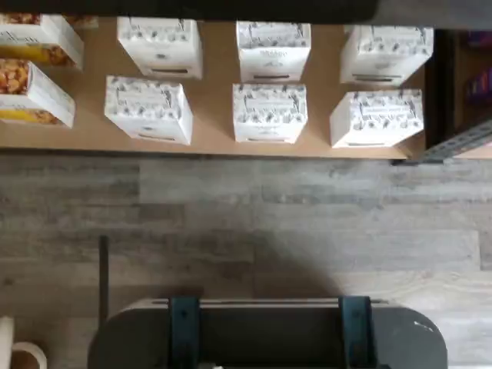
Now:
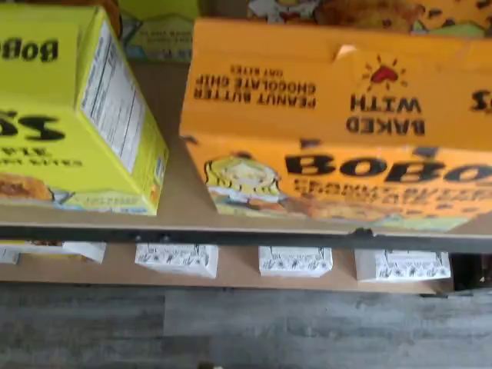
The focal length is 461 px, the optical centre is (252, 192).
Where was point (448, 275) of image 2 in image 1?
[421, 127]
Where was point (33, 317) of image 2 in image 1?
[5, 185]
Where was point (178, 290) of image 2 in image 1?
[153, 160]
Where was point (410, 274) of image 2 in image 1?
[384, 127]
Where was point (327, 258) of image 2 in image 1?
[301, 112]
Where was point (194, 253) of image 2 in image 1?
[166, 105]
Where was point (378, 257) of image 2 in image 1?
[353, 110]
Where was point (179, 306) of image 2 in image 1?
[154, 175]
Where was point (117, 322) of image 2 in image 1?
[92, 190]
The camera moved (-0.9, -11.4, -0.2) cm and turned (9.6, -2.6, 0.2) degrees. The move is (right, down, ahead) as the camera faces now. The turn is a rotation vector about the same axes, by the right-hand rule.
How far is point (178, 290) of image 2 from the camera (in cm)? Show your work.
Same point in image 1: (153, 160)
Lens distortion: small
Corrected for the turn = (153, 160) rotated by (-9.6, 2.6, -0.2) degrees = (175, 238)
Disparity in y = 238 − 290 = -52 px
Pixels from centre = 238 − 192 = 46 px
Depth = (focal length × move down − pixels from centre × move ahead) ÷ disparity = (461 × (-11.4) − 46 × (-0.2)) ÷ (-52) = (-5255.4 − (-9.2)) ÷ (-52) = -5246.2 ÷ (-52) = 100.9 cm
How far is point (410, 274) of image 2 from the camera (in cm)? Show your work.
Same point in image 1: (384, 127)
Lens distortion: small
Corrected for the turn = (384, 127) rotated by (-9.6, 2.6, -0.2) degrees = (406, 204)
Disparity in y = 204 − 274 = -70 px
Pixels from centre = 204 − 192 = 12 px
Depth = (focal length × move down − pixels from centre × move ahead) ÷ disparity = (461 × (-11.4) − 12 × (-0.2)) ÷ (-70) = (-5255.4 − (-2.4)) ÷ (-70) = -5253 ÷ (-70) = 75.0 cm
